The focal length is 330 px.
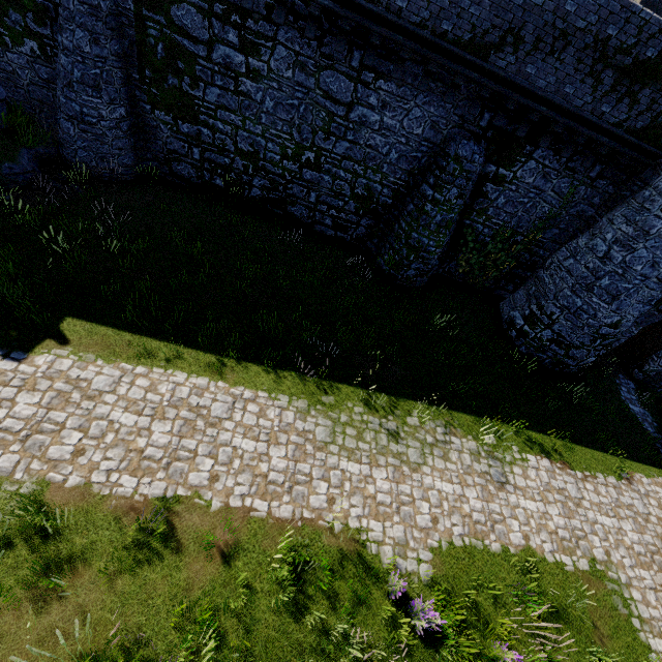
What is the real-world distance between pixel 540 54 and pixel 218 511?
15421mm

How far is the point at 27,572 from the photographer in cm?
545

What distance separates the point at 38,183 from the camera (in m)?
10.7

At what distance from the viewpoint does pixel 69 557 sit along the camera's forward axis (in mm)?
5754

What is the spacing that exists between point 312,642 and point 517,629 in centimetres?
478

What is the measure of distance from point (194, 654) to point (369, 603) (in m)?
3.34

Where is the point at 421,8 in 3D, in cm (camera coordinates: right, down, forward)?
(263, -935, 961)

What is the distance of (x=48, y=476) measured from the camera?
645 centimetres

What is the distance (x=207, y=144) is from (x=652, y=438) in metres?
22.0

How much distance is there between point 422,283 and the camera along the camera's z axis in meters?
15.3

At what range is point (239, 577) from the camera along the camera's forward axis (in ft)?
20.8

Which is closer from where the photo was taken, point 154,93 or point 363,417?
point 363,417

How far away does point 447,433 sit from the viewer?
1035 centimetres

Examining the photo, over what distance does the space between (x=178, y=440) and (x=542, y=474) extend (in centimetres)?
1081

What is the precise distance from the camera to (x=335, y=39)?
10633 millimetres

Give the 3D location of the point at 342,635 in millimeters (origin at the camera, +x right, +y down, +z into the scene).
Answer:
(226, 5795, 6297)

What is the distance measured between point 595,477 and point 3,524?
15.6m

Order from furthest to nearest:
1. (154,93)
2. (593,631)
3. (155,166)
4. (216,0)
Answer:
1. (155,166)
2. (154,93)
3. (216,0)
4. (593,631)

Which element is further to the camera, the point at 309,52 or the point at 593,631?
the point at 309,52

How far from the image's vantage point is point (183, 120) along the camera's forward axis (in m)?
12.7

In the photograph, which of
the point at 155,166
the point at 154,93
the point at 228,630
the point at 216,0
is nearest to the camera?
the point at 228,630

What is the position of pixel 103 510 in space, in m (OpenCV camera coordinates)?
(-4.38, 3.46, 6.38)

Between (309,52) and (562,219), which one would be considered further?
(562,219)
